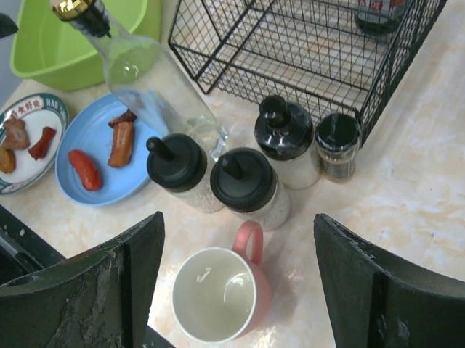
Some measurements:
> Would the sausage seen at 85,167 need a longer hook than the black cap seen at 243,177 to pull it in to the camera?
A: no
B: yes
B: yes
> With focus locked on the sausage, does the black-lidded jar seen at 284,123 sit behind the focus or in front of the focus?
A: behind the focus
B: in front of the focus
B: in front of the focus
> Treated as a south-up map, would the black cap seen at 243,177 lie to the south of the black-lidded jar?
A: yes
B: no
B: no
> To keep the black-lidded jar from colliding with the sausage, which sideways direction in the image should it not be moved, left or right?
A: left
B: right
A: left
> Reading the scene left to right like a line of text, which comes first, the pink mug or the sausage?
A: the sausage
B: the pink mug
A: the sausage
